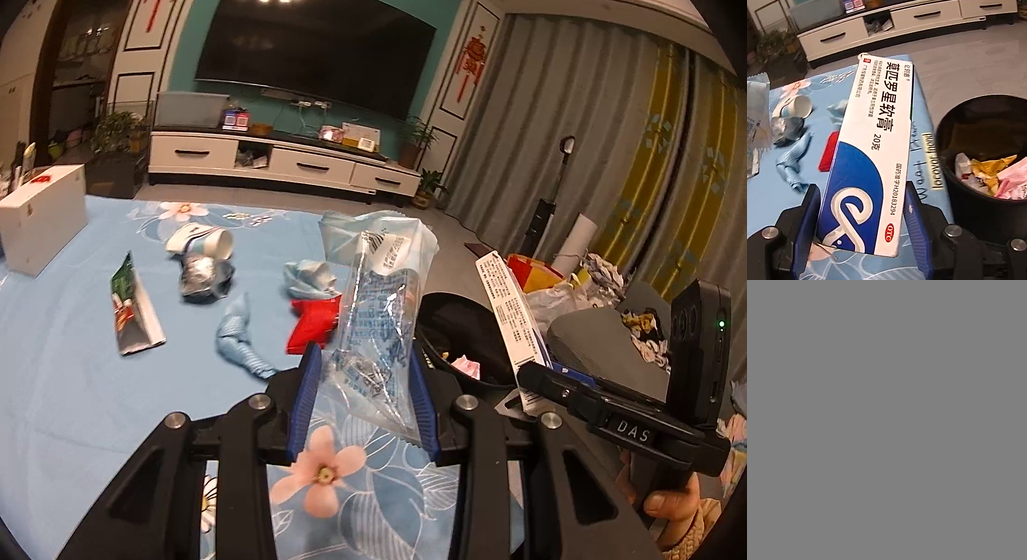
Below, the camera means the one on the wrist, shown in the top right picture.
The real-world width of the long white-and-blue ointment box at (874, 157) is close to 4 centimetres.
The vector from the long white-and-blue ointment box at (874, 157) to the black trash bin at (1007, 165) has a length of 37 centimetres.
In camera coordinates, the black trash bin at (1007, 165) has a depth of 37 centimetres.
